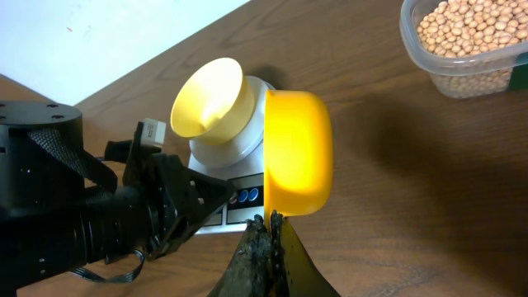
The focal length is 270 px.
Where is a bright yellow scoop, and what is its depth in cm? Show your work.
Position in the image: (298, 127)
Endpoints: (297, 91), (299, 214)
Apparent span = √((299 − 297)² + (214 − 91)²) = 123 px
Real span ≈ 5.5 cm
Distance from the camera = focal length × real span / apparent span = 270 × 5.5 / 123 = 12.1 cm
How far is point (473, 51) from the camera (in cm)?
21.1
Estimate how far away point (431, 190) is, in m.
0.23
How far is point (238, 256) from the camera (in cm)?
7.0
